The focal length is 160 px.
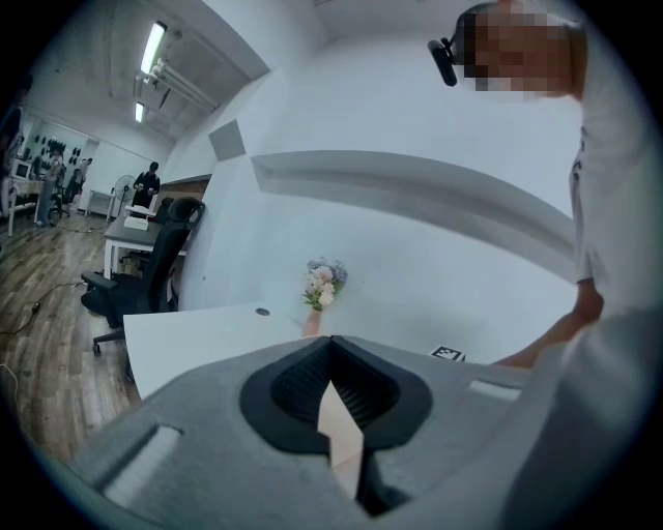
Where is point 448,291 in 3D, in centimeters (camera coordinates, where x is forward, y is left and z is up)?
(47.6, -41.6, -10.1)

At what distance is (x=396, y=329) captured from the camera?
1.743 feet

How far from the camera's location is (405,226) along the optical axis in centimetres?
55.8

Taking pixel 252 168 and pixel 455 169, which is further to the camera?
pixel 252 168

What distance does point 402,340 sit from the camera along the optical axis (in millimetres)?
517

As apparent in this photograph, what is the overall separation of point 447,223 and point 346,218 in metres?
0.401

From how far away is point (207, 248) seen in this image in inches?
29.46

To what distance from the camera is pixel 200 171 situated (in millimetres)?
1214

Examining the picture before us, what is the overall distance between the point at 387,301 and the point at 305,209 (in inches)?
22.24

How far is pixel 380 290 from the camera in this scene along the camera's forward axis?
0.571 meters

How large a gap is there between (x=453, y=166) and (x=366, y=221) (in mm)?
369

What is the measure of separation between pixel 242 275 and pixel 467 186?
1.171m

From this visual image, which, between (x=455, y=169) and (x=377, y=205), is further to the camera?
(x=377, y=205)

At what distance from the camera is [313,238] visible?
27.80 inches

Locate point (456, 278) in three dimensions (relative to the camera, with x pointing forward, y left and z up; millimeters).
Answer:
(469, -446, -57)

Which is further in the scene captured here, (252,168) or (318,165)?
(252,168)

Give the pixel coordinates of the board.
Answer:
(339, 428)

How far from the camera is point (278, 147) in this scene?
65.3 centimetres
